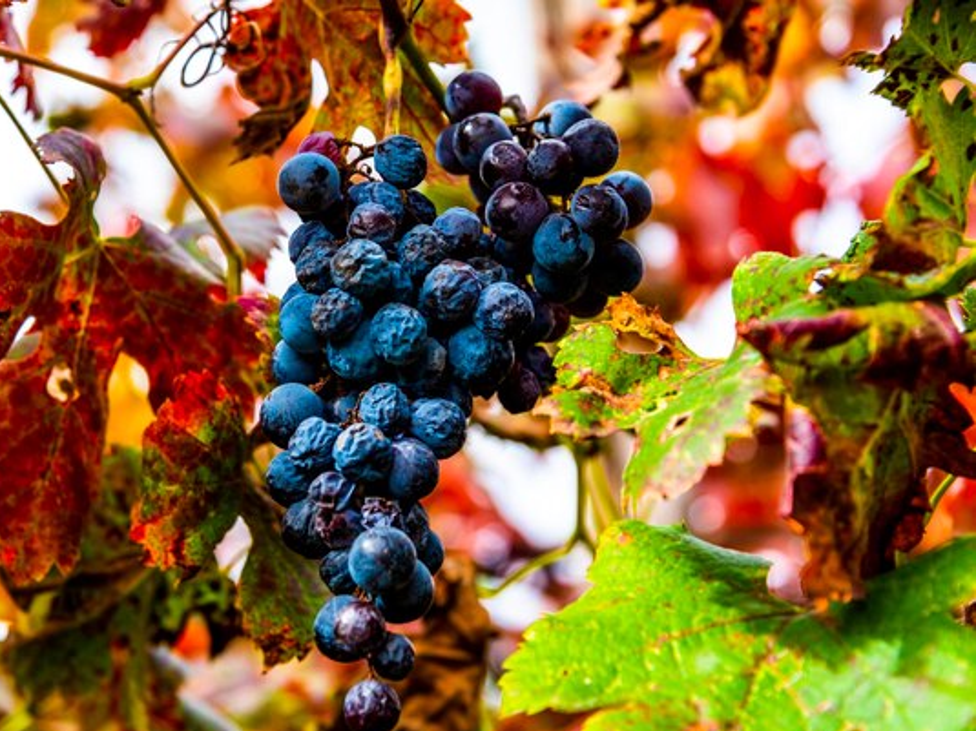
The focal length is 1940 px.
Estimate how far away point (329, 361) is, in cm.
40.7
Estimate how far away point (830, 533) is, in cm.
36.0
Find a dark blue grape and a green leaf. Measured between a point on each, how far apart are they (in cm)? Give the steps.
Dark blue grape: pixel (349, 629), depth: about 36.6 cm
Green leaf: pixel (654, 398), depth: about 39.3 cm
Difference across the image: about 7.5 cm
Depth difference = 39.3 - 36.6 = 2.7 cm
Distance = sqrt(difference across the image^2 + depth difference^2) = sqrt(7.5^2 + 2.7^2) = 8.0 cm
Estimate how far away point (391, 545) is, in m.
0.365
